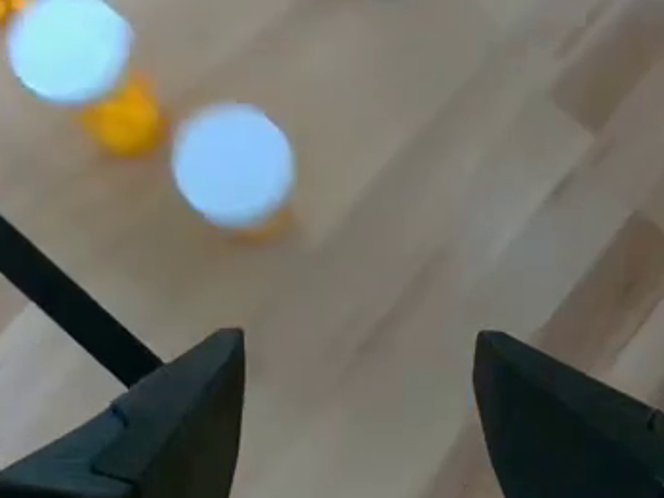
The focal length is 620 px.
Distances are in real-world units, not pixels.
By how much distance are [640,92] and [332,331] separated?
230 mm

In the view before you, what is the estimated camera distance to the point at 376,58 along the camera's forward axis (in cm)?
20.8

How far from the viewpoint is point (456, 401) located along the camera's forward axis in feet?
1.122

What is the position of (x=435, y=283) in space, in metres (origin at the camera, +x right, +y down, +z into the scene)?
(0.058, 0.019, 0.349)

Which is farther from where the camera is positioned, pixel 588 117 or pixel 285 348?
pixel 588 117

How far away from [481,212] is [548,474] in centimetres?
28.4

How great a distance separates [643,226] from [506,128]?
0.097 meters

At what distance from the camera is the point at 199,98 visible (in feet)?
0.664

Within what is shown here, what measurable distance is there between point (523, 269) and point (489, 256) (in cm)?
2.1

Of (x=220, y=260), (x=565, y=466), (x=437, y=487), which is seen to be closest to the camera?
(x=565, y=466)

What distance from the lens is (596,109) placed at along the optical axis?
36.6cm

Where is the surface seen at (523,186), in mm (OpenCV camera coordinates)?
(110, -36, 359)

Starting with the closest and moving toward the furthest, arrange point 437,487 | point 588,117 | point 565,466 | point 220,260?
1. point 565,466
2. point 220,260
3. point 437,487
4. point 588,117

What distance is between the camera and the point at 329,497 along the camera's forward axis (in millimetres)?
332

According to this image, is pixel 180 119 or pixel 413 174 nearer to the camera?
pixel 180 119

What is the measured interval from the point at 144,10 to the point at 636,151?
0.951 ft

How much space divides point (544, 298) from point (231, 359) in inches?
11.56

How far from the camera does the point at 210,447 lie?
78 millimetres

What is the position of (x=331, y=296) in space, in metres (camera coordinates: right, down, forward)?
(-0.001, 0.027, 0.345)

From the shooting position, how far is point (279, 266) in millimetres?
199

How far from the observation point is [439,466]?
33.7 cm

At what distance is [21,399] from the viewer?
32.7 cm

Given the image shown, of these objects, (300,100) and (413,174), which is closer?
(300,100)
